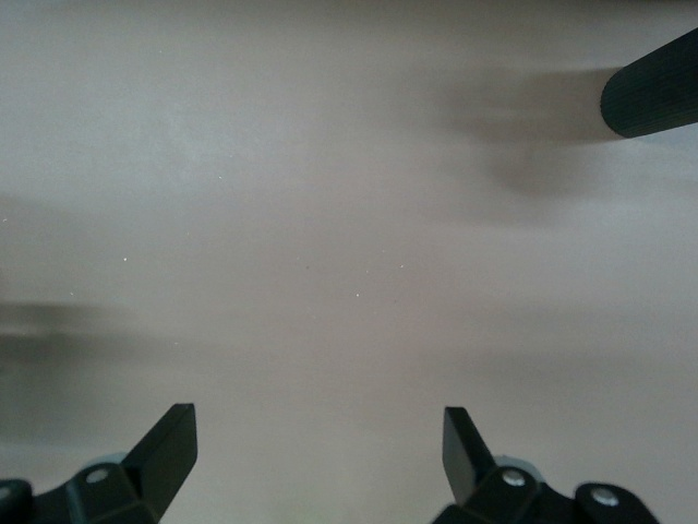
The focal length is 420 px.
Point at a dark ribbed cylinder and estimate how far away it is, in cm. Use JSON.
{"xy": [650, 97], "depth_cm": 44.5}
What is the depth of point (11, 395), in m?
0.668
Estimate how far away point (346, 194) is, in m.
0.601
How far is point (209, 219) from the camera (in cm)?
61.4
